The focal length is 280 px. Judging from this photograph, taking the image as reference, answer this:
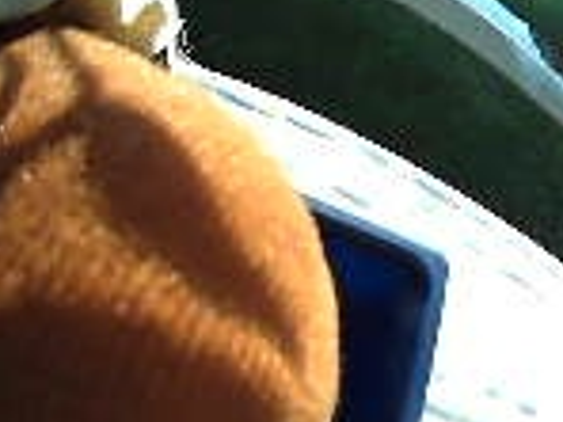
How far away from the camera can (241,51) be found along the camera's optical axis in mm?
1433

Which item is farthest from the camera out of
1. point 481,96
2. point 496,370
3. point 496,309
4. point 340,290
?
point 481,96

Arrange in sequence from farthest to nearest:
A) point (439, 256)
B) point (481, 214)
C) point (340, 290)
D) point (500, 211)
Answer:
point (500, 211), point (481, 214), point (340, 290), point (439, 256)

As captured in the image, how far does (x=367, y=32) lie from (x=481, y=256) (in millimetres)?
1803

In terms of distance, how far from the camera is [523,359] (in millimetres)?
195

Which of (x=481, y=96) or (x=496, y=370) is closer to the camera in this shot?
(x=496, y=370)

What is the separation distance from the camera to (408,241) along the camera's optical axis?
0.127 metres

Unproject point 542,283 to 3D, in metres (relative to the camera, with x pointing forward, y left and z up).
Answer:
(0.235, -0.301, -0.075)

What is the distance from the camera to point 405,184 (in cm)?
26.0

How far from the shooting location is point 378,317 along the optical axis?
149 mm

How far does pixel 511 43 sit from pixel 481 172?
1927mm

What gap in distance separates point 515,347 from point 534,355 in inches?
1.44

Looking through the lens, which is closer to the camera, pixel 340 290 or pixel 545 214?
pixel 340 290

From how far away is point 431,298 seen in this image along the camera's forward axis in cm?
11.6

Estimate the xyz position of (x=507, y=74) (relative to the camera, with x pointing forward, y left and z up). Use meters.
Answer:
(1.746, -1.669, 1.225)

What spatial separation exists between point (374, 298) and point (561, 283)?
1.008 ft

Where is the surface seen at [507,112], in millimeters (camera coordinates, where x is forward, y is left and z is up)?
(1531, -1455, 772)

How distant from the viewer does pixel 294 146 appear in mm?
262

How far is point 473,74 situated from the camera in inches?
64.07

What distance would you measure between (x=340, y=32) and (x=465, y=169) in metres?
1.073

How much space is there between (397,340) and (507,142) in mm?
1900

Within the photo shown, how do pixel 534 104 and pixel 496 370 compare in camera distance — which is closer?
pixel 496 370

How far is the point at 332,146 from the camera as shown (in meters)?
0.266
